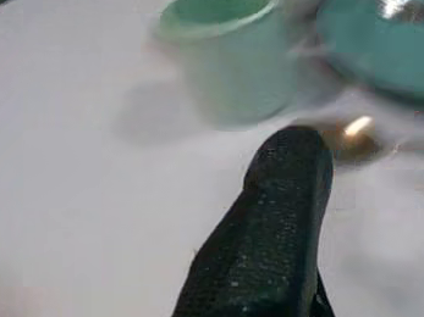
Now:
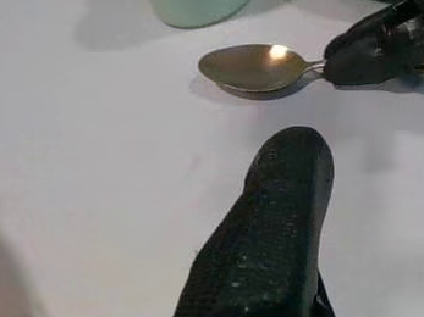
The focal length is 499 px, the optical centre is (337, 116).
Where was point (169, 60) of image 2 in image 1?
[212, 161]
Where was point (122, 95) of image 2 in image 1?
[165, 198]
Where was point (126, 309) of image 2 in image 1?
out of view
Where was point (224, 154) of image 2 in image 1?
hidden
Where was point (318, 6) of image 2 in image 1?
[361, 108]
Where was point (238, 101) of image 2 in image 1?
hidden
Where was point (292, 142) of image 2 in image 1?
on the gripper
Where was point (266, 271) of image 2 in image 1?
on the gripper
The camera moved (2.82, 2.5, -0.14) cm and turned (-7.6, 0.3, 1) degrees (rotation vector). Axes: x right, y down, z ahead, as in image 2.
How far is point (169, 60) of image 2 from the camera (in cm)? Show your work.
Match in image 1: (212, 161)
Lens distortion: small
With the camera's turn undone = (212, 161) rotated by (7.6, -0.3, -1) degrees = (210, 97)
Shift in x = 210 - 169 = 41 px
Pixels from centre = 210 - 337 = -127 px
Depth = (focal length * move right - pixels from centre * move ahead) / shift = (499 * 2.82 - (-127) * (-0.14)) / 41 = (1407.18 - 17.78) / 41 = 1389.4 / 41 = 33.9 cm
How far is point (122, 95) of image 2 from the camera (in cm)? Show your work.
Match in image 1: (165, 198)
Lens distortion: small
With the camera's turn undone = (165, 198) rotated by (7.6, -0.3, -1) degrees = (165, 134)
Shift in x = 165 - 122 = 43 px
Pixels from centre = 165 - 337 = -172 px
Depth = (focal length * move right - pixels from centre * move ahead) / shift = (499 * 2.82 - (-172) * (-0.14)) / 43 = (1407.18 - 24.08) / 43 = 1383.1 / 43 = 32.2 cm
